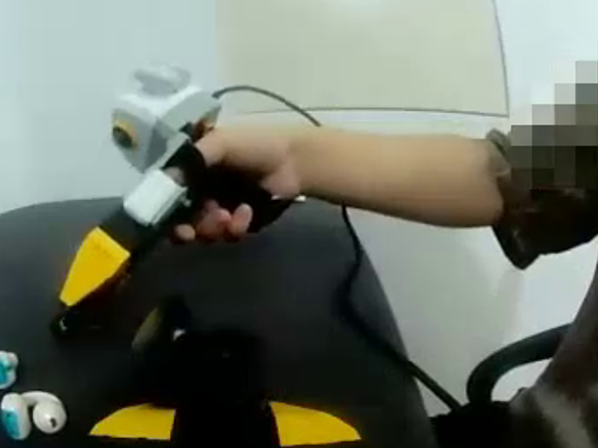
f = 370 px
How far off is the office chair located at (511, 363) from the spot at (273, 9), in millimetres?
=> 725
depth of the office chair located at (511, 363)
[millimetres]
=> 385
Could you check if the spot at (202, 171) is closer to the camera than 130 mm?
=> nope
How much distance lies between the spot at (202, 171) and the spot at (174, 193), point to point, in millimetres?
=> 31
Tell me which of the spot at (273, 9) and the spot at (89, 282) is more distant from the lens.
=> spot at (273, 9)
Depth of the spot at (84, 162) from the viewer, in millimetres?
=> 701
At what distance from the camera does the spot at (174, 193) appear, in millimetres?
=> 206
